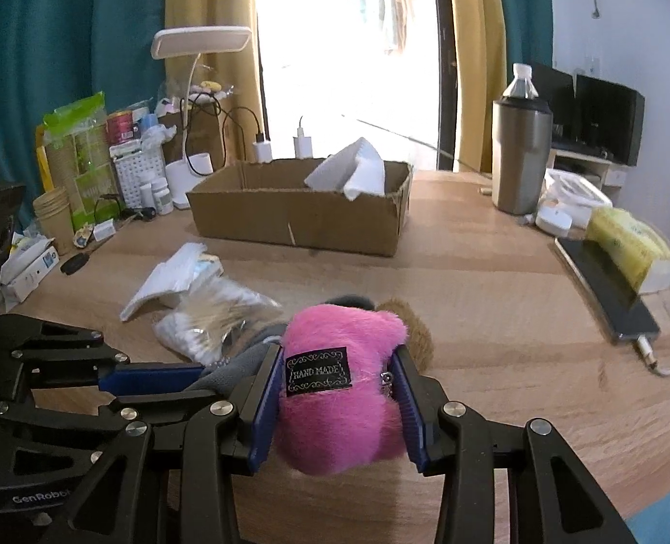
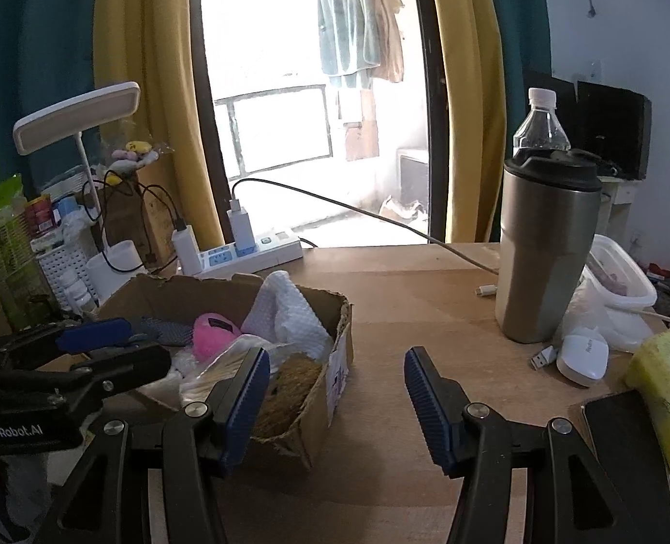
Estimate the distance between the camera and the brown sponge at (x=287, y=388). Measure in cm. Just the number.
16.7
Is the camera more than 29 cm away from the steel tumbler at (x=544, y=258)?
No.
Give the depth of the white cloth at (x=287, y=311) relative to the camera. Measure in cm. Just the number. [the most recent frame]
20.7
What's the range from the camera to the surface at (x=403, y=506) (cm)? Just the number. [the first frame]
11.1
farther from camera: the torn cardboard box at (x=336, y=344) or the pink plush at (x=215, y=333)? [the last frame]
pink plush
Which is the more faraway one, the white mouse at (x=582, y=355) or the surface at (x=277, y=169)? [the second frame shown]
surface at (x=277, y=169)
